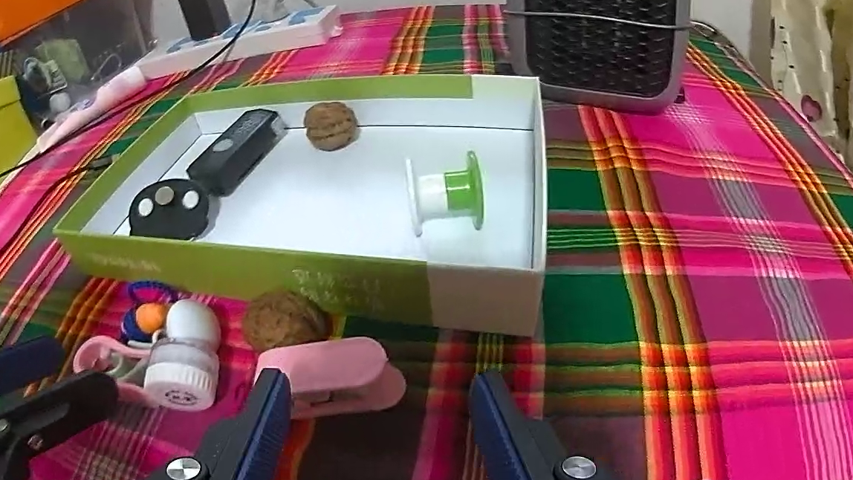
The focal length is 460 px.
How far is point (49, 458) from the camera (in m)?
0.147
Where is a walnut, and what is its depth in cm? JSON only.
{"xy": [331, 127], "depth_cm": 24.7}
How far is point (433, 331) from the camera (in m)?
0.166
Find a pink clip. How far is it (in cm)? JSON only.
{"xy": [348, 375], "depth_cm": 13.4}
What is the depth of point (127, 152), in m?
0.248
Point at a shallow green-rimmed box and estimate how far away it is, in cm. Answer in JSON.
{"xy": [319, 224], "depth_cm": 22.0}
